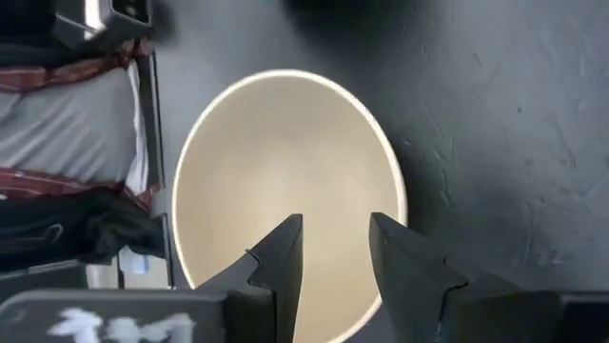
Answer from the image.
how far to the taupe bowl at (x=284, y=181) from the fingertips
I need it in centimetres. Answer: 12.2 centimetres
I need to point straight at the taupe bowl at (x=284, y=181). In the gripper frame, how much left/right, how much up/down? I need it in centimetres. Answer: left: 2.6 centimetres and down: 3.0 centimetres
